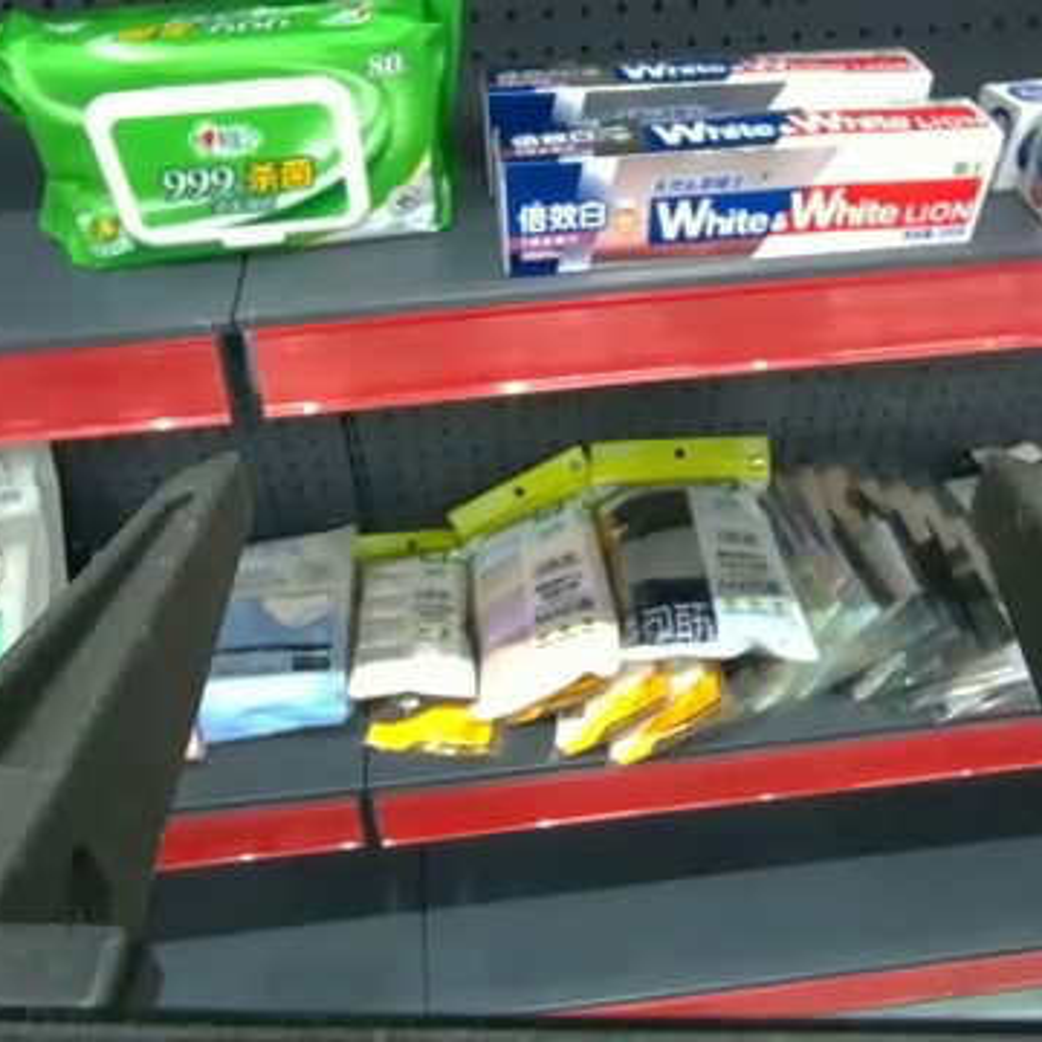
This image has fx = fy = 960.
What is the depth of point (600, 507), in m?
0.798
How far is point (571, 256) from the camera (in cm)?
44.0
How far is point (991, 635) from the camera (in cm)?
72.6
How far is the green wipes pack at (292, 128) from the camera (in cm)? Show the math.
Physical span ≈ 18.0 cm
Endpoints: (36, 140), (447, 121)
Span in the image = √((447 − 36)² + (140 − 121)²) = 411 px
Distance from the camera = focal length × physical span ÷ span in the image = 960 × 18.0 ÷ 411 = 42.0 cm
